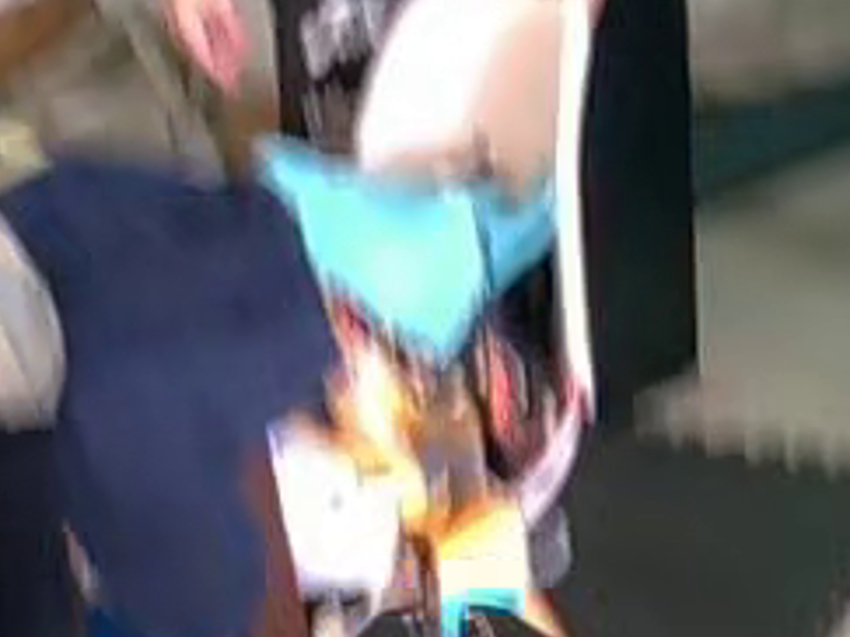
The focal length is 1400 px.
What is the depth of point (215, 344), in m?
0.769
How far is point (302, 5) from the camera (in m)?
1.282
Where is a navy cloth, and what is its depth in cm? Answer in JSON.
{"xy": [155, 467], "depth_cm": 75.4}
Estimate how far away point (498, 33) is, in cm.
106.6
